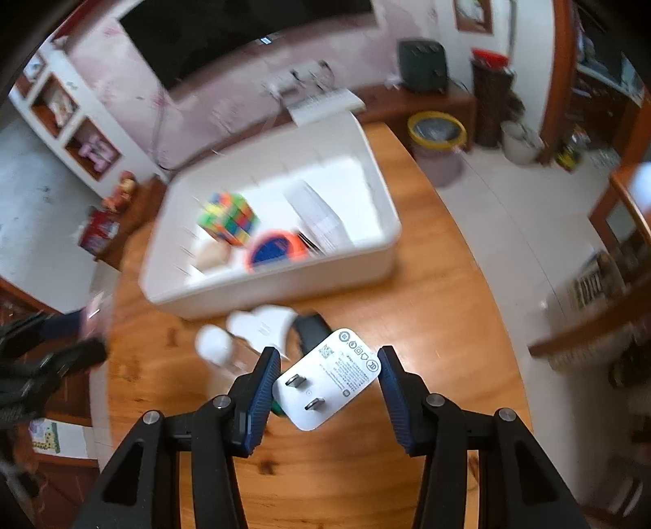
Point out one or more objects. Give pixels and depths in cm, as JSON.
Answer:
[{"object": "white plug block", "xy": [328, 385], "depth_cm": 10.0}]

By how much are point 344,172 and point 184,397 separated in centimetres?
40.1

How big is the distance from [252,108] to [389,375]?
145.6cm

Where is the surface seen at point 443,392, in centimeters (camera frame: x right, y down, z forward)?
(11.0, 10.2, 21.1)

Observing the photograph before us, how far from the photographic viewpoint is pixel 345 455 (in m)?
0.208

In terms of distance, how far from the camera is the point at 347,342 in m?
0.106

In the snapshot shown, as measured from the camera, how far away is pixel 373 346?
0.814 ft

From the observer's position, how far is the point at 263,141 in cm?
32.8

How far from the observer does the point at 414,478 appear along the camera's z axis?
180 mm

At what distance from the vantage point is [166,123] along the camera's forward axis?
0.934m

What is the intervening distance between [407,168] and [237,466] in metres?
0.463

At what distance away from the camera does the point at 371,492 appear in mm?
184

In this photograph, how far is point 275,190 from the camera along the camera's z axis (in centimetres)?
38.2

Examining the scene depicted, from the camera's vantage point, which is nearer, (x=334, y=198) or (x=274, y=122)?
(x=334, y=198)

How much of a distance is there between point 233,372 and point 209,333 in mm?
55

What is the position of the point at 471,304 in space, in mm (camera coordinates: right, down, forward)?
(152, 18, 238)

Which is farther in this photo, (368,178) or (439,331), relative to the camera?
(368,178)

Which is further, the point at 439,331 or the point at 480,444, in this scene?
the point at 439,331
